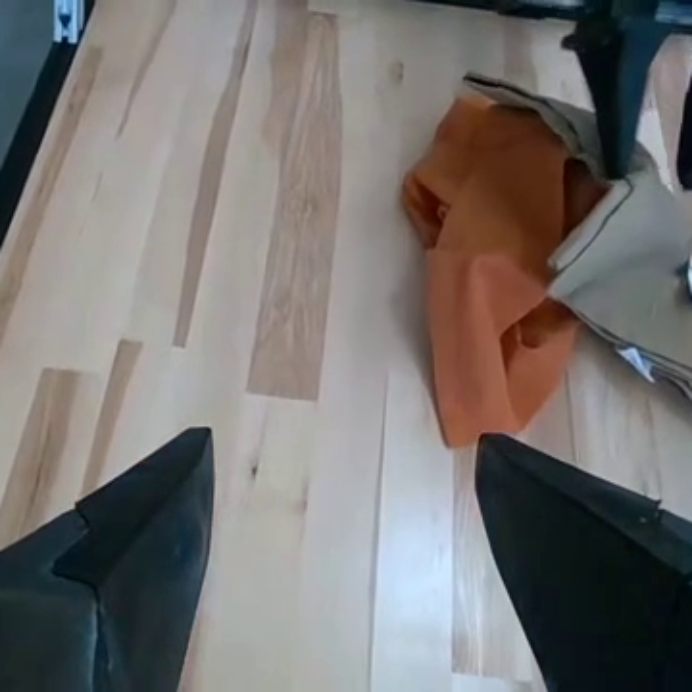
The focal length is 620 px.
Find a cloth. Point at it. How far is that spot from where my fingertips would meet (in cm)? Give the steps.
Where the fingertips would meet: at (350, 454), depth: about 10.9 cm
Cloth: at (498, 189), depth: about 40.0 cm
Forward = object depth - fingertip depth = 40.0 - 10.9 = 29.1 cm
Right of the fingertips: about 12.4 cm
Down from the fingertips: about -12.1 cm
Total distance = sqrt(forward^2 + right^2 + down^2) = sqrt(29.1^2 + 12.4^2 + (-12.1)^2) = 33.9 cm
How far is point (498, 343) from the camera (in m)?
0.388
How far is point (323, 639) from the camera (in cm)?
33.9
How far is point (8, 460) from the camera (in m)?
0.372
